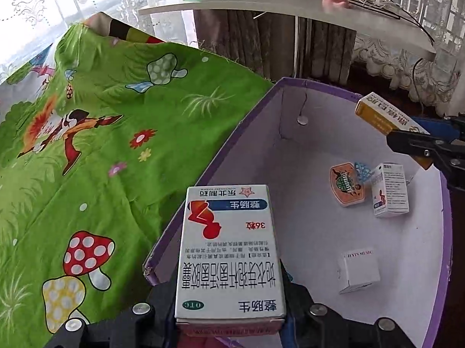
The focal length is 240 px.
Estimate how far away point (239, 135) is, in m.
0.242
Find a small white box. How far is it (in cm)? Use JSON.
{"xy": [359, 271], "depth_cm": 21.8}
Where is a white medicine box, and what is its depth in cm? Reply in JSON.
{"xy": [230, 252], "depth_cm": 9.2}
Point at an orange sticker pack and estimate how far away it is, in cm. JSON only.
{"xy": [347, 185], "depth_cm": 30.5}
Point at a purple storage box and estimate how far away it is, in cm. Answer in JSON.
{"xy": [217, 152], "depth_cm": 23.1}
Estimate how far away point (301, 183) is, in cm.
33.1
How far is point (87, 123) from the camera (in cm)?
30.8
